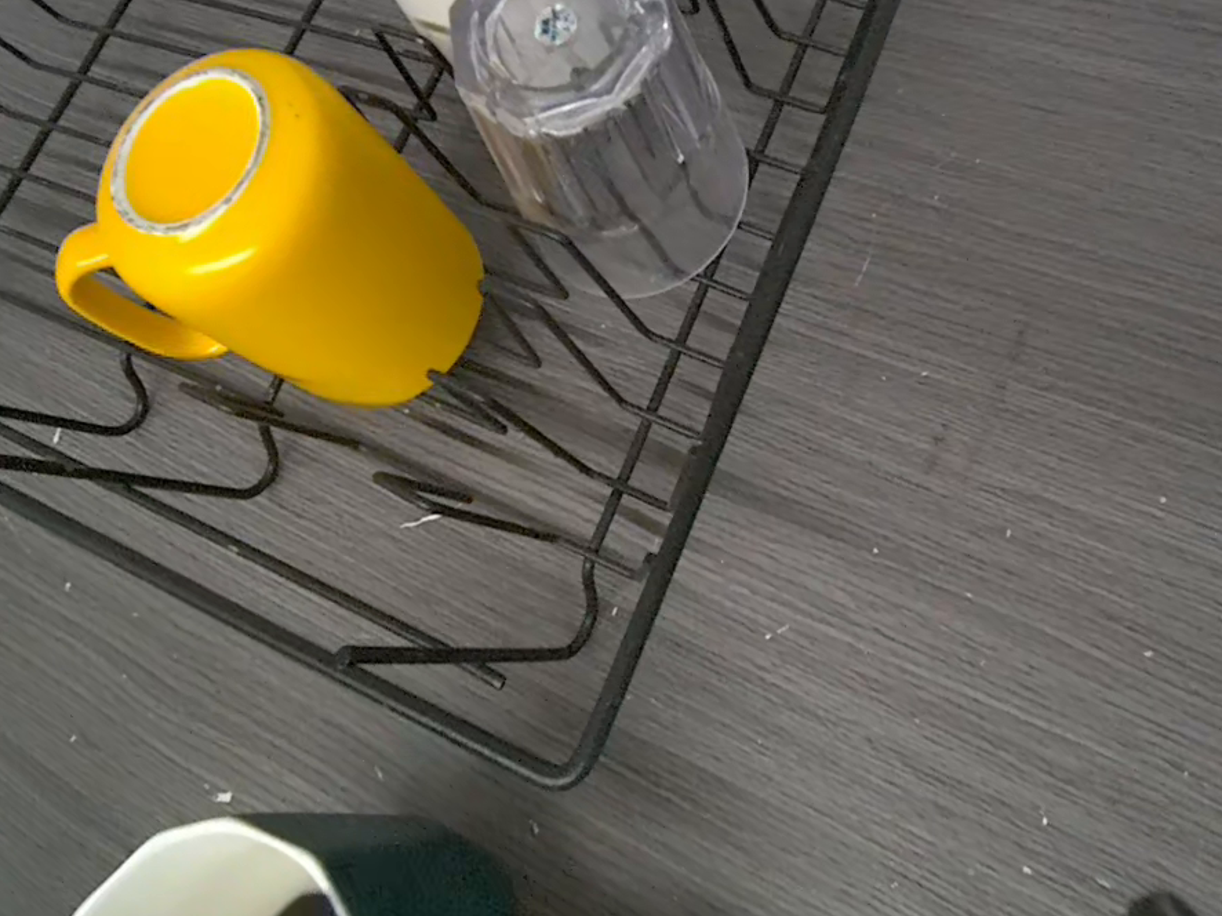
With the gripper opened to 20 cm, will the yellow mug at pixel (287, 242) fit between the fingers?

Yes

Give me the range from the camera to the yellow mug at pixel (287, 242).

Around 10.0 in.

